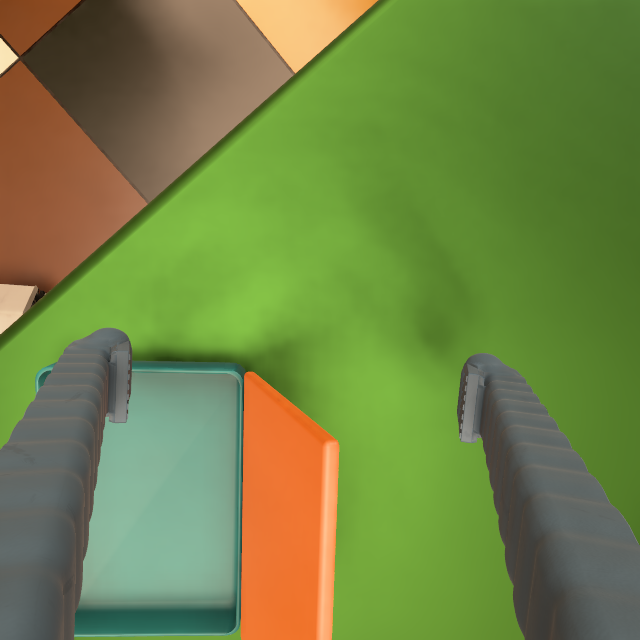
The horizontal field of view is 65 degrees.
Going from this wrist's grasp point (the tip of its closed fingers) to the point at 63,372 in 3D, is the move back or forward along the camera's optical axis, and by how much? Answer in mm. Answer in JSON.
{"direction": "back", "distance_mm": 88}

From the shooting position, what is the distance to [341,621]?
405mm

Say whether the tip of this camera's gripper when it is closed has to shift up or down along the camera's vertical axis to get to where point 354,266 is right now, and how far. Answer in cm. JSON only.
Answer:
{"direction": "up", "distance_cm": 7.5}

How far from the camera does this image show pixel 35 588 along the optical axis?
0.079 metres

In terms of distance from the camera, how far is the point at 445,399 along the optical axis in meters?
0.386

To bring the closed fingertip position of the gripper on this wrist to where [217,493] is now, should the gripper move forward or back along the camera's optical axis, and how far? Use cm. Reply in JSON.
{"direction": "forward", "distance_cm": 8.2}

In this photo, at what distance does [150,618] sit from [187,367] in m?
0.199

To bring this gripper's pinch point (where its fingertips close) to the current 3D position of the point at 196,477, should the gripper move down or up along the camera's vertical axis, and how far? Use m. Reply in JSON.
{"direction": "down", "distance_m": 0.084}

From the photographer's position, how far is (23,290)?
967 millimetres

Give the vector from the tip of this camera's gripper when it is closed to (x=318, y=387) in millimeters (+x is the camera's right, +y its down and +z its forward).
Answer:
(12, 16, 79)

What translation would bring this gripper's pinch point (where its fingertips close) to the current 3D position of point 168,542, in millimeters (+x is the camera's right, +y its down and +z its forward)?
(-104, 136, 85)

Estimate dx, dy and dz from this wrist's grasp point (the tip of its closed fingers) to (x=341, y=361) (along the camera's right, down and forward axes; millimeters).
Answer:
(29, -4, 78)

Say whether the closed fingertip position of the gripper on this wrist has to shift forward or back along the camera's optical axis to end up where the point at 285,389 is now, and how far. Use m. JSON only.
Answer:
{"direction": "forward", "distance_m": 0.078}

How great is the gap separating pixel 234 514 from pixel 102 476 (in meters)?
0.103

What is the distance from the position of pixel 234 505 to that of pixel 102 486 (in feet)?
0.328

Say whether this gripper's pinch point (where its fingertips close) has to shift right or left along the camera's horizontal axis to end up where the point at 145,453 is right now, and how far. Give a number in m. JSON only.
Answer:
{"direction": "left", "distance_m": 0.118}

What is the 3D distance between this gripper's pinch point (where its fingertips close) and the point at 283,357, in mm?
77

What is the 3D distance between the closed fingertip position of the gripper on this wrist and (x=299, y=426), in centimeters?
5.9

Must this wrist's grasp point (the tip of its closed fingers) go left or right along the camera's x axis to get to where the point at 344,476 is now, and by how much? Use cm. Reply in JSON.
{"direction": "right", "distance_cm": 3.2}

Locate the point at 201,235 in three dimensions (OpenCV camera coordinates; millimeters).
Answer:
(-85, -61, 361)
